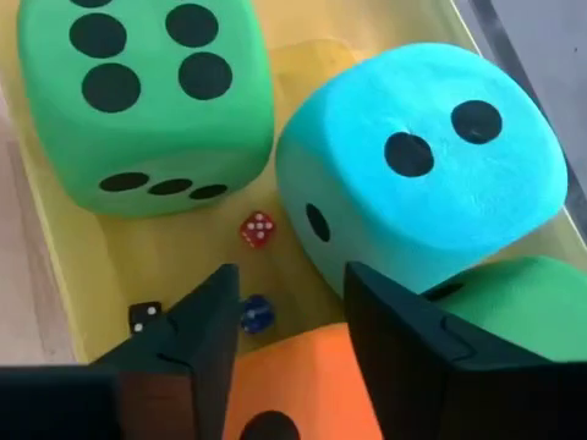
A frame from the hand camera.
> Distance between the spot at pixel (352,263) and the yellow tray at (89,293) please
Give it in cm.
12.8 cm.
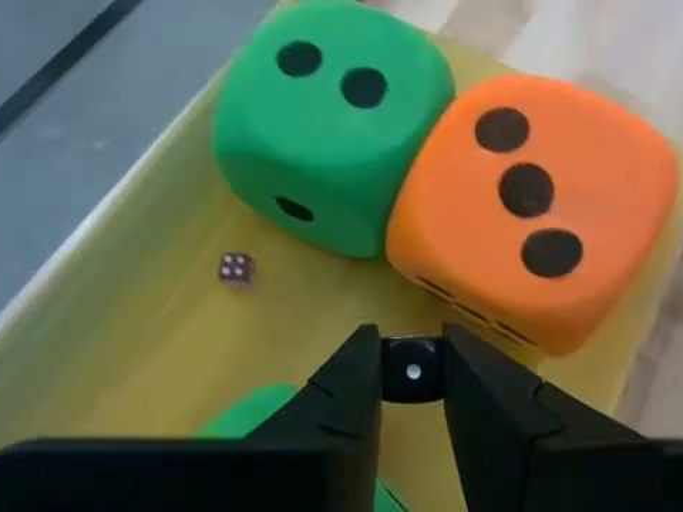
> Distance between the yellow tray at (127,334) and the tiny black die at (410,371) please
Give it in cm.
17.7 cm.
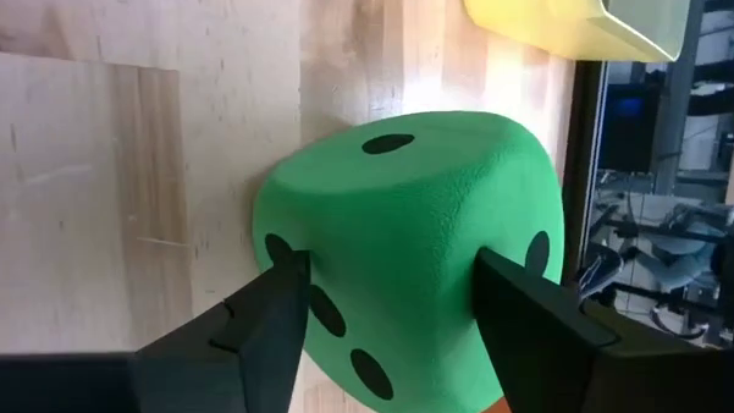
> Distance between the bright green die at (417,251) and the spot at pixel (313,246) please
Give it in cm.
2.8 cm.
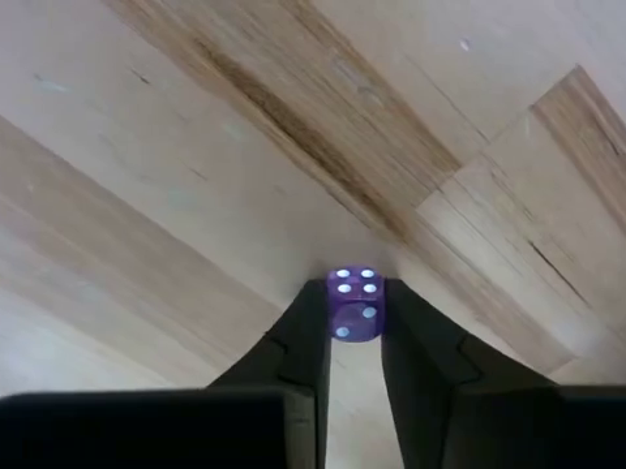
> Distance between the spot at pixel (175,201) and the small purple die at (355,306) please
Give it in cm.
4.7 cm.
